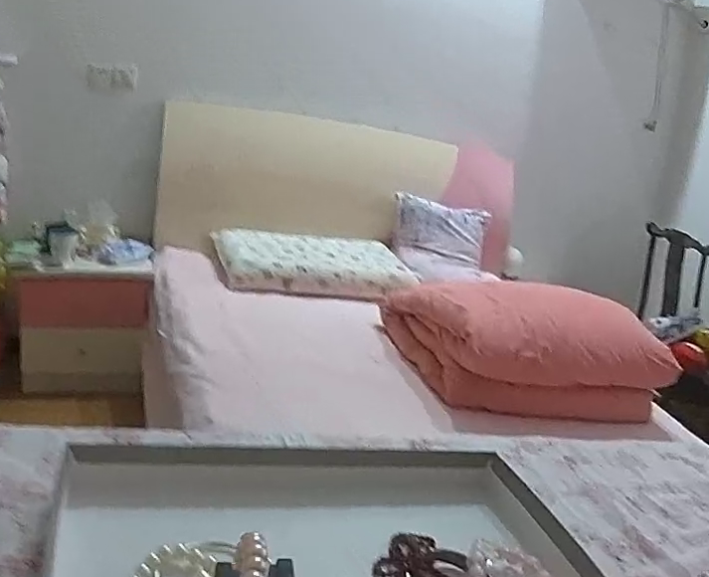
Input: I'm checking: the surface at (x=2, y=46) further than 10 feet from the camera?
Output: nope
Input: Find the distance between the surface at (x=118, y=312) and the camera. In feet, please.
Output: 6.3 feet
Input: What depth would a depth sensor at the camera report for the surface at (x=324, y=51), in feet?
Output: 7.5 feet
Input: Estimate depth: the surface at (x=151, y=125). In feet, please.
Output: 7.0 feet
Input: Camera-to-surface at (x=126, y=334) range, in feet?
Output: 6.4 feet
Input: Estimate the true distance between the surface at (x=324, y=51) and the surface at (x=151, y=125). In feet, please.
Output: 2.4 feet
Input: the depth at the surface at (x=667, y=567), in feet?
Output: 1.4 feet
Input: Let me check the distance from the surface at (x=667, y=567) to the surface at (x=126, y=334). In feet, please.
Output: 6.1 feet
